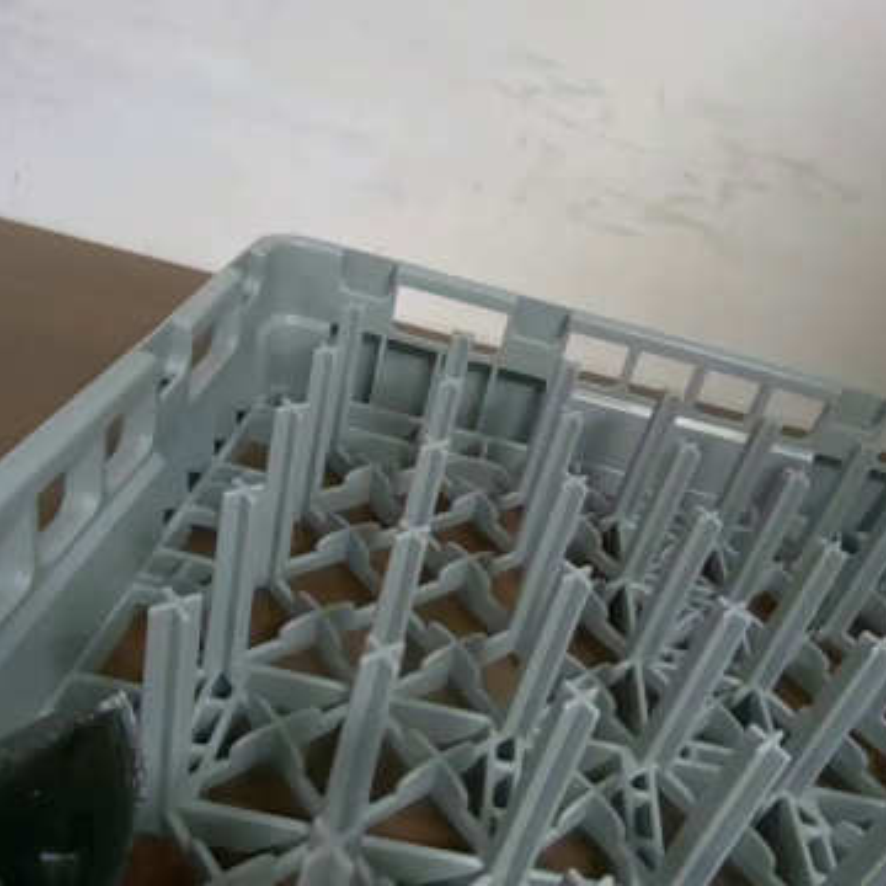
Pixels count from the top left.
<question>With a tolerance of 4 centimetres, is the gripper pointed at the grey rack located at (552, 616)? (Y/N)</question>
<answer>N.</answer>
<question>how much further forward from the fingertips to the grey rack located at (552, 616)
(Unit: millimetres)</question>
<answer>~140 millimetres.</answer>
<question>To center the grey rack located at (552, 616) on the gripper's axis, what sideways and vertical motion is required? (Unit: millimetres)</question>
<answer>Right by 10 millimetres / down by 88 millimetres.</answer>
